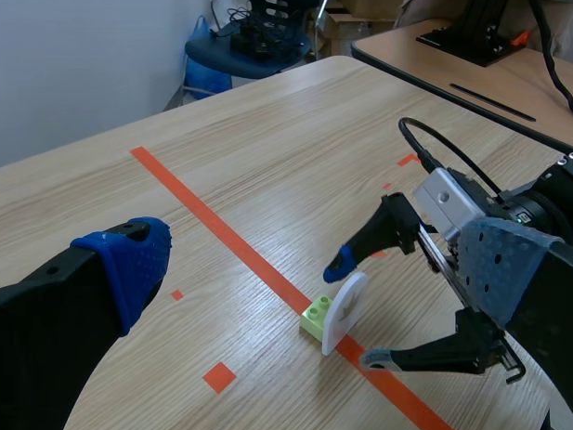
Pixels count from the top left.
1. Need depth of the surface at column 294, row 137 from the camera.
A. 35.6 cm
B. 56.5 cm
B
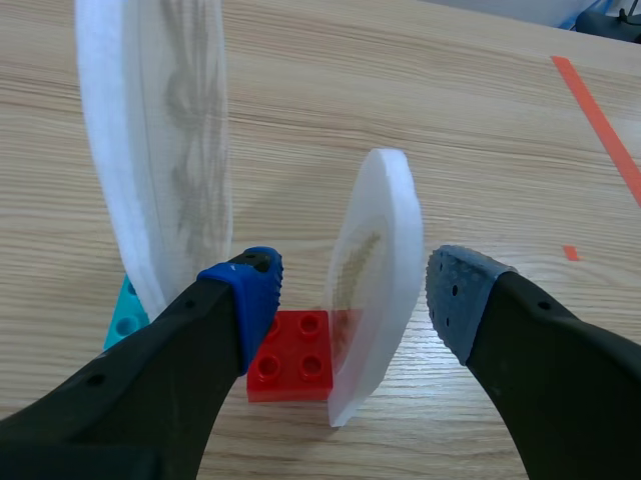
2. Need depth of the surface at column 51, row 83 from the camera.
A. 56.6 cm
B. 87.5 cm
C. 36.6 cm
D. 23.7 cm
D
